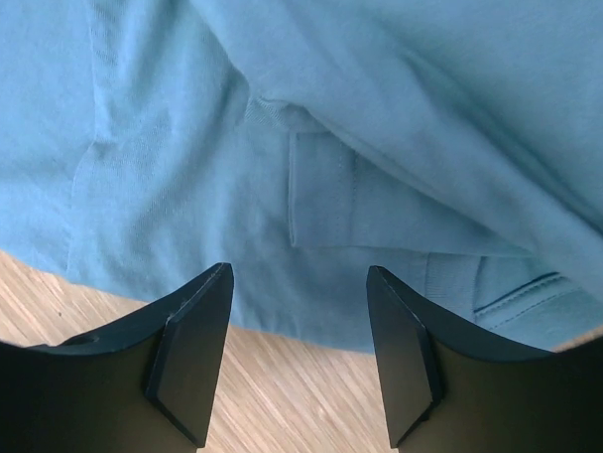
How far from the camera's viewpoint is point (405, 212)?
6.35 inches

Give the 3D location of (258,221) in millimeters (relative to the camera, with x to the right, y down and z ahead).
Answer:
(-18, -2, 166)

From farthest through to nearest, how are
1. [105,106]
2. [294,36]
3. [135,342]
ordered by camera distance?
1. [105,106]
2. [294,36]
3. [135,342]

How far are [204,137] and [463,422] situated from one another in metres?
0.136

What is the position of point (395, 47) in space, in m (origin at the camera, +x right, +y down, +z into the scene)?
(0.033, -0.063, 0.136)

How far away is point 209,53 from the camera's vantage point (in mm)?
152

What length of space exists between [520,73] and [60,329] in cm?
21.6

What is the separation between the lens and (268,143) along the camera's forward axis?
15.9 cm

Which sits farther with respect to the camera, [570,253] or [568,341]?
[568,341]

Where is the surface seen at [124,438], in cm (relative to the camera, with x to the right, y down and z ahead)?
(-3.1, 3.8, 6.8)

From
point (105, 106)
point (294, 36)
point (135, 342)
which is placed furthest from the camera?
point (105, 106)

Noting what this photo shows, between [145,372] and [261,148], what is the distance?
0.349 feet

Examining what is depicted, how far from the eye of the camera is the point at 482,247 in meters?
0.160

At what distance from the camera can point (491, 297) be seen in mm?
167

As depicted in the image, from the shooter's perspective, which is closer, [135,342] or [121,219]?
[135,342]

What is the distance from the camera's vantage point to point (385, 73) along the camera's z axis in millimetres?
134

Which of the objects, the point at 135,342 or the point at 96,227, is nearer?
the point at 135,342

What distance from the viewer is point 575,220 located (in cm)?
13.6

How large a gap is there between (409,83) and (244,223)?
0.084 m

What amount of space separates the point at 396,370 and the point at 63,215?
0.152 meters

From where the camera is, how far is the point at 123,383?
2.47 inches

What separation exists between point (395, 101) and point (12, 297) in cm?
19.0

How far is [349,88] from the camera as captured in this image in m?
0.130
